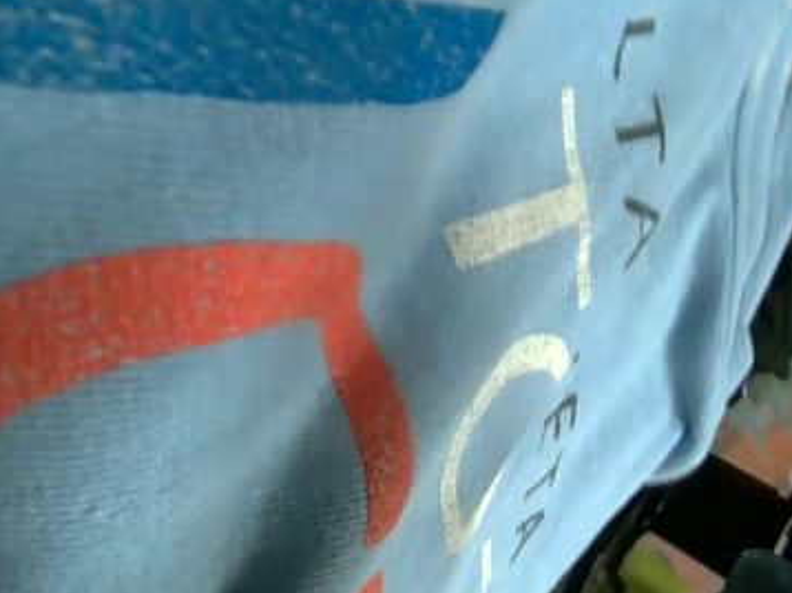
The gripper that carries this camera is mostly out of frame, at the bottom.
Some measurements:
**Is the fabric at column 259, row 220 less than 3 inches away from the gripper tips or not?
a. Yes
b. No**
a

